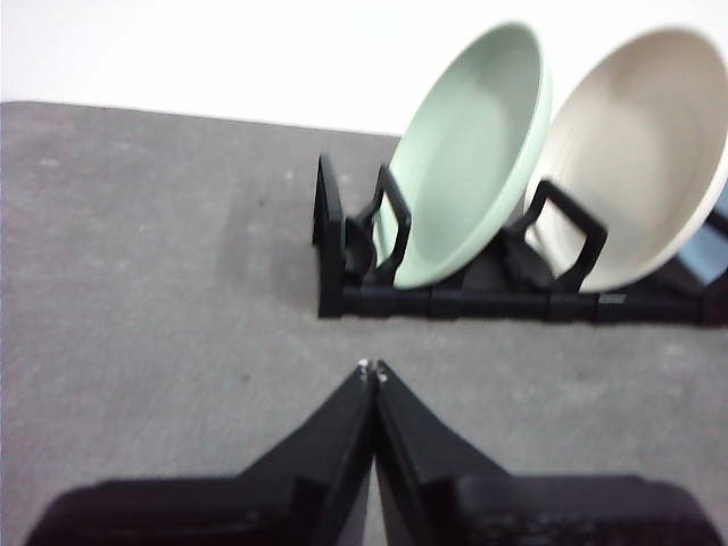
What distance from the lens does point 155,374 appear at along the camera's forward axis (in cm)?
29.3

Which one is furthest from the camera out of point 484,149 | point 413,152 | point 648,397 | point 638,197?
point 413,152

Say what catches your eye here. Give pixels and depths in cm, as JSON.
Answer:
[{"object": "rack", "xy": [456, 300], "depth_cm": 37.7}, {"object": "cream-white plate", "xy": [644, 159], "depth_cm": 40.5}, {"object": "green plate", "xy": [473, 155], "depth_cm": 38.6}]

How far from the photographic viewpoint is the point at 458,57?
16.44 inches

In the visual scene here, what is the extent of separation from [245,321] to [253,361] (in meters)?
0.04

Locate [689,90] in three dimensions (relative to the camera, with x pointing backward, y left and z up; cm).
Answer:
(-36.9, -22.6, 13.1)

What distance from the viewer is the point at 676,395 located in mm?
346

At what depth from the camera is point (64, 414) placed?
261mm

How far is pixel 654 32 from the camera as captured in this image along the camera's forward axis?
387mm

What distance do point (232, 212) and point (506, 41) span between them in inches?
10.69

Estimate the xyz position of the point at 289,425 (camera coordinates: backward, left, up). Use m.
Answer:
(-0.277, 0.044, -0.082)

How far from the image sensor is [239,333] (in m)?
0.33

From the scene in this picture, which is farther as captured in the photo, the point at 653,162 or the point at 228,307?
the point at 653,162

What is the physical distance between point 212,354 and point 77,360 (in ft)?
0.24

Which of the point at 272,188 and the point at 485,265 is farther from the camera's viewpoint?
the point at 272,188

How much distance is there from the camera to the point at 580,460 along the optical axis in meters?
0.29

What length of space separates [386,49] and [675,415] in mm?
575

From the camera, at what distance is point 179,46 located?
2.147 feet
